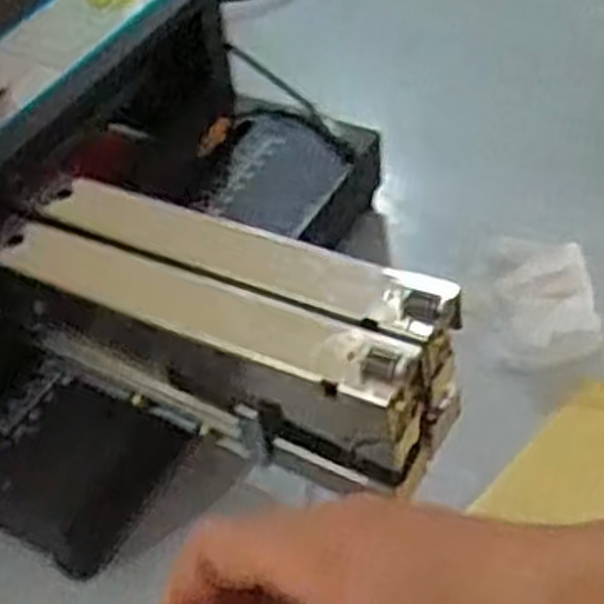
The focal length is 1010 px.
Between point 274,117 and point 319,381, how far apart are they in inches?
9.41

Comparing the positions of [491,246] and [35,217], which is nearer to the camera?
[35,217]

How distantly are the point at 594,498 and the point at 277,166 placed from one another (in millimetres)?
214

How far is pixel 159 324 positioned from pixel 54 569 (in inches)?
4.77

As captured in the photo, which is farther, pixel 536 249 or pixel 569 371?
pixel 536 249

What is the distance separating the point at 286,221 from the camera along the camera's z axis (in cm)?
48.7

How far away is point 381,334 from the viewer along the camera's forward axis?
13.34 inches

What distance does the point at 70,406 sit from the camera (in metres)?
0.415

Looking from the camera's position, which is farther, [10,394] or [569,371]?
[569,371]

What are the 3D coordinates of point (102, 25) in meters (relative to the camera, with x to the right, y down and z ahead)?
(-0.096, -0.133, 0.478)

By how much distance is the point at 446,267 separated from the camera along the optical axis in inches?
19.97

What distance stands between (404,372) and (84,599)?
0.173 meters

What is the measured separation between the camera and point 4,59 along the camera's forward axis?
1.475ft

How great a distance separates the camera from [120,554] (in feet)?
1.345

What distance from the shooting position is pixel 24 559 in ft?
1.365

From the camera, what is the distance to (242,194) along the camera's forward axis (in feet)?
1.624

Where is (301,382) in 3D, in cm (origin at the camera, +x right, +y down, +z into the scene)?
(0.0, 2.6, 33.5)

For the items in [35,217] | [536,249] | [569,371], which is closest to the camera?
[35,217]

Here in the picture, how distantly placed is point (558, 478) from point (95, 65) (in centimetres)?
27.7

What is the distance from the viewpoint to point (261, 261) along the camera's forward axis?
14.59 inches

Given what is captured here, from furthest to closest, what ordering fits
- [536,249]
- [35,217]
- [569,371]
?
[536,249], [569,371], [35,217]

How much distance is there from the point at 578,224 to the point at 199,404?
0.771 ft

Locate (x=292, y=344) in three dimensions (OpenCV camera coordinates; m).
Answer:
(-0.003, 0.014, 0.341)
